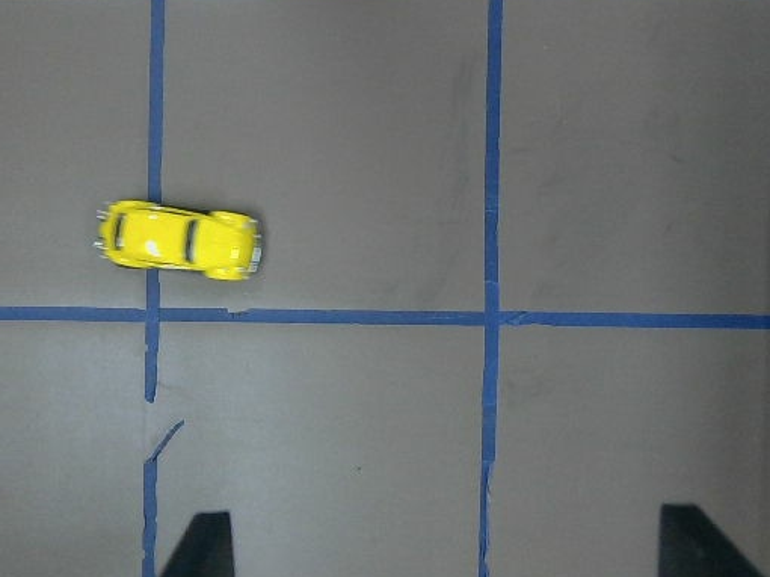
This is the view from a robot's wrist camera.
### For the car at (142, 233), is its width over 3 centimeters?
yep

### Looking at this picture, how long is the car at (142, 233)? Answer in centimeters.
11.5 centimeters

